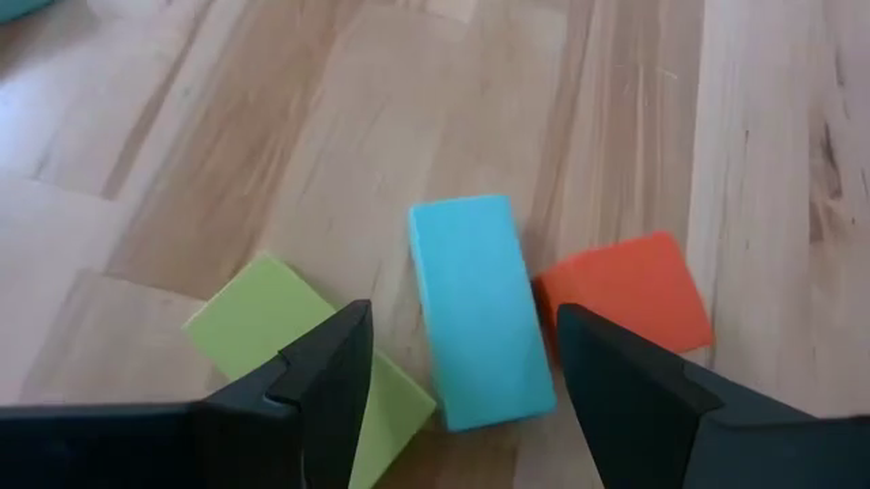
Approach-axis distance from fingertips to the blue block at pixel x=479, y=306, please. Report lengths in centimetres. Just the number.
0.9

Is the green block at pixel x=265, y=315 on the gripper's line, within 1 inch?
No.

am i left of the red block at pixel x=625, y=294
Yes.

